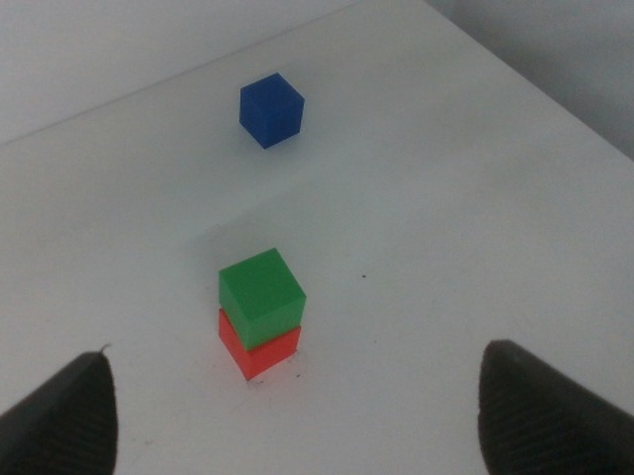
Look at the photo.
Assess if the spot at <46, 129> is at a larger distance from the camera than the spot at <494, 42>. Write 1 for yes and 0 for no. Answer: 0
What margin of depth does the spot at <11, 222> have over the spot at <266, 450>? Answer: 10.1 cm.
Give me the range from the camera to the spot at <108, 195>. Answer: 60.8 cm.
At what distance from the camera does the spot at <194, 161> appear? Answer: 64.4 cm.
Tell me the distance from the camera to the spot at <98, 409>. Answer: 10.6 cm.
